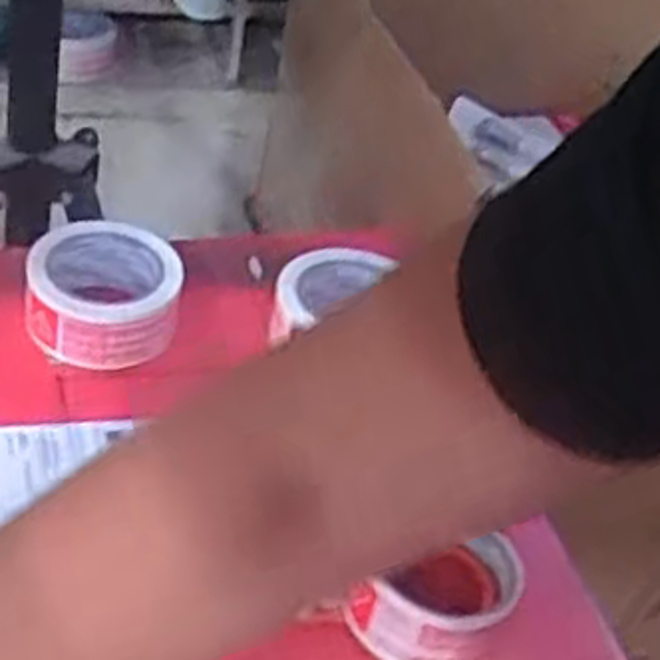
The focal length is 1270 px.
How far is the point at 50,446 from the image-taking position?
803 mm

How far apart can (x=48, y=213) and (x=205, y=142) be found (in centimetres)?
46.9

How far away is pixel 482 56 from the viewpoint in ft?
4.74

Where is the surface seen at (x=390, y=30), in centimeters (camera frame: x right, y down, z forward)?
(6.4, -32.3, 138.6)

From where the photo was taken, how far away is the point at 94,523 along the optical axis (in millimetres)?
449

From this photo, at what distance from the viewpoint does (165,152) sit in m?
1.49

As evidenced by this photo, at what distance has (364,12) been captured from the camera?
135.9 centimetres

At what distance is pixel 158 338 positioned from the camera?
34.49 inches

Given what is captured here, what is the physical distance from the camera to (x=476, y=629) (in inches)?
27.68

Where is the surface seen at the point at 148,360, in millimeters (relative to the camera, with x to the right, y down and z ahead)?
(-127, 21, 877)

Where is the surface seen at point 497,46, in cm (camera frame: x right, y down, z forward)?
(18.4, -31.6, 144.9)

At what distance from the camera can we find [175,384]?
886 millimetres

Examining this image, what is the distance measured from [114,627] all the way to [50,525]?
1.73 inches

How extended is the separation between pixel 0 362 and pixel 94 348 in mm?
68

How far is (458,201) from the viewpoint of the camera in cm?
143.1
